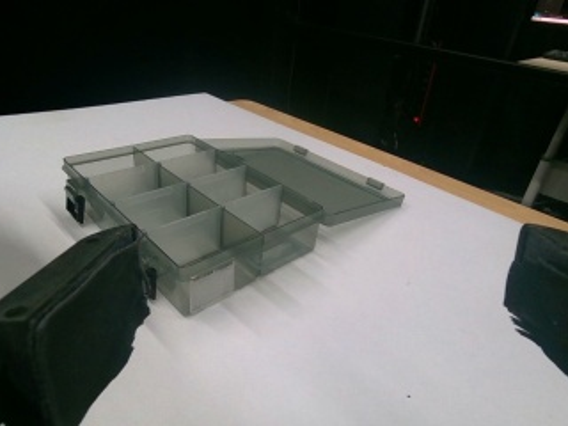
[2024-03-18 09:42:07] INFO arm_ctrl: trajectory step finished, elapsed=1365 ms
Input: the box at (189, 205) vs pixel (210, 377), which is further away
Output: box at (189, 205)
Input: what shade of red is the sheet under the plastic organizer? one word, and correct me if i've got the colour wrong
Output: white
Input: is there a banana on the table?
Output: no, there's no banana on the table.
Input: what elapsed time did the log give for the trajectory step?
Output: 1365 ms
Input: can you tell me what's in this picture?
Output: an open, see-through grey plastic organizer with dividers sits on a white-covered table, with dark gripper fingers at either side.
